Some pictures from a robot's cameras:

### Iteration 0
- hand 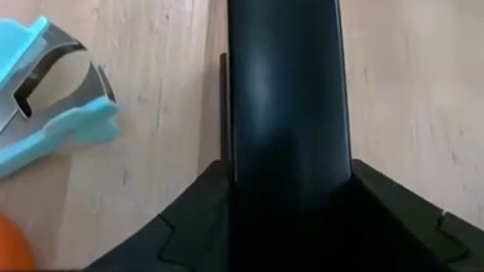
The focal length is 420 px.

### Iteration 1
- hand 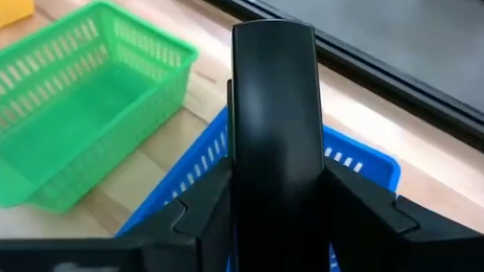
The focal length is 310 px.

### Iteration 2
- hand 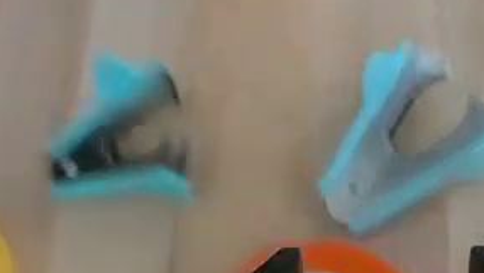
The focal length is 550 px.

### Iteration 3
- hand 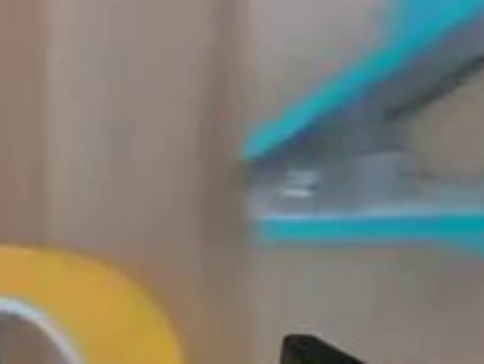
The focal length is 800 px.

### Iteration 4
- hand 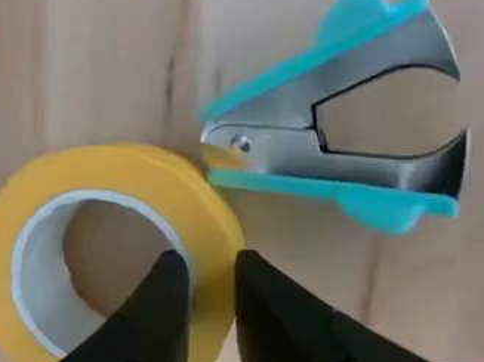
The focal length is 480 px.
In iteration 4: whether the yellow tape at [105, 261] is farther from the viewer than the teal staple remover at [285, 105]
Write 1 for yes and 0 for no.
1
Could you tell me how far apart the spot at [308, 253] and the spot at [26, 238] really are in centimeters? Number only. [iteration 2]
10.5
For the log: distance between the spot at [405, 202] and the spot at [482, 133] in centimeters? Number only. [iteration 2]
2.9
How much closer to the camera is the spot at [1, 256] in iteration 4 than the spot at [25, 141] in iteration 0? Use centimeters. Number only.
2.6
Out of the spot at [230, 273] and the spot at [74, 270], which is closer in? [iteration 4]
spot at [230, 273]
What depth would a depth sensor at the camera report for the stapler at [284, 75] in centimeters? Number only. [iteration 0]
9.7
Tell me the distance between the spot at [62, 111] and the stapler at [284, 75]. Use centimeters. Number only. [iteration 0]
7.6
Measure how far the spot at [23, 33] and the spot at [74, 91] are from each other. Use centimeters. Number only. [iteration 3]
1.8
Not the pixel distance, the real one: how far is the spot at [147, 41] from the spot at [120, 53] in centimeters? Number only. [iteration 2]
1.1
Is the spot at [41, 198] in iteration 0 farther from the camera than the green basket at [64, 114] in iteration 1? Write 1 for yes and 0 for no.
0
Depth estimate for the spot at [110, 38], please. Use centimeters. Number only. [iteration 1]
28.0
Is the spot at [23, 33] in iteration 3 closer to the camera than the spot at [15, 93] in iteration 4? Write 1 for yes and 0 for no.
0
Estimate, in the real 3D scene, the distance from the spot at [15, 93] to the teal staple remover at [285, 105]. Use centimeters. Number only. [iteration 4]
7.5
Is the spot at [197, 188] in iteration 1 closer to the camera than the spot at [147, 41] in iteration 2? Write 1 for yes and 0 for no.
1
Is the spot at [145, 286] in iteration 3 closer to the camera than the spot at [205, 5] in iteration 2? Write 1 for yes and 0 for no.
1
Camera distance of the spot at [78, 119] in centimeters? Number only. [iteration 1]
25.8
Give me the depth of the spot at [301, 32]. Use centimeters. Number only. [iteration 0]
9.9
